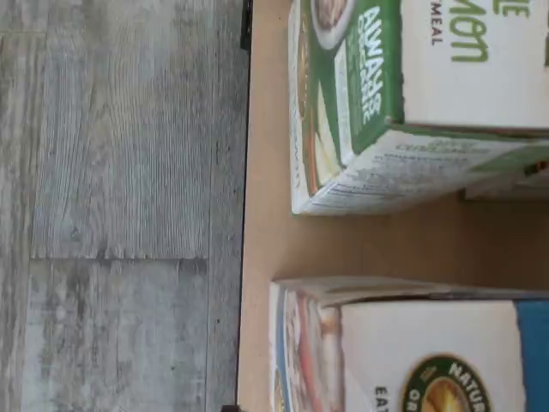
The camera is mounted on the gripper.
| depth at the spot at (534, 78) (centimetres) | 13 |
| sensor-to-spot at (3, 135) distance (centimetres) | 40 |
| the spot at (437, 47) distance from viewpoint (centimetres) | 13 |
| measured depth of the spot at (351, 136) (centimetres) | 16 |
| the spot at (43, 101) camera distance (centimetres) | 41 |
